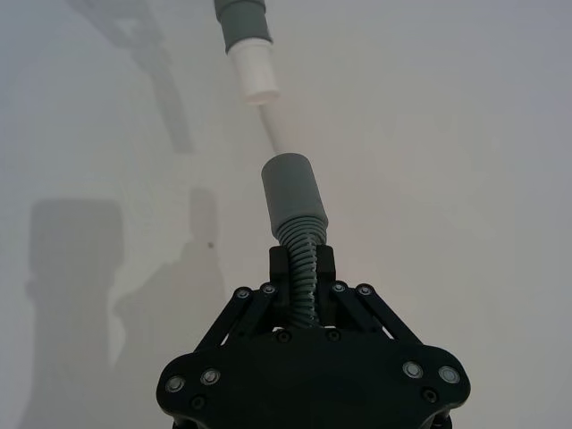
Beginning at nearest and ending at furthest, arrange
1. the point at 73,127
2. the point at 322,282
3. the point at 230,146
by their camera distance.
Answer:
the point at 322,282
the point at 73,127
the point at 230,146

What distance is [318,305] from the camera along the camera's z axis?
153 millimetres

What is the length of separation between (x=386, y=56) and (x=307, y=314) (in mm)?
367

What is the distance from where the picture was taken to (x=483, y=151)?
0.393 metres

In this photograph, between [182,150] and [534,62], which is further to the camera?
[534,62]

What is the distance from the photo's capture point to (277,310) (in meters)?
0.150

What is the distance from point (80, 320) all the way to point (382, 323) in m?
0.170

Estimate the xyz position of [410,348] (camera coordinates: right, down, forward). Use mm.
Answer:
(39, 43, 111)

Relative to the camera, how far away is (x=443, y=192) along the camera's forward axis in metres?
0.385

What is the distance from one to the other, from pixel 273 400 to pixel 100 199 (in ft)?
0.641

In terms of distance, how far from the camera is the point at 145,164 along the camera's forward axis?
27.1 cm

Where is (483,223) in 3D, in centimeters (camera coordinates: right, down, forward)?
(21.3, 1.0, 38.0)

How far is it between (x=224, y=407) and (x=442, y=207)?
1.141 feet

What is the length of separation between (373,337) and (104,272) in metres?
0.178

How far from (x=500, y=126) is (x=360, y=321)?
36.8 centimetres

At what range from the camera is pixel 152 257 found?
0.246 meters

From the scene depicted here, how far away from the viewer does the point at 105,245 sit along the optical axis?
227 mm

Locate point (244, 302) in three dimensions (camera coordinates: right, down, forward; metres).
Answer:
(-0.018, 0.036, 0.145)

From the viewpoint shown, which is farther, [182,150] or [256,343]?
[182,150]

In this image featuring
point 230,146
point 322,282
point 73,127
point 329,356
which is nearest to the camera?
point 329,356

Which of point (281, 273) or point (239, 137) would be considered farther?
point (239, 137)

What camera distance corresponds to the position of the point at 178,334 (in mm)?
236

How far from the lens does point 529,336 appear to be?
366 millimetres
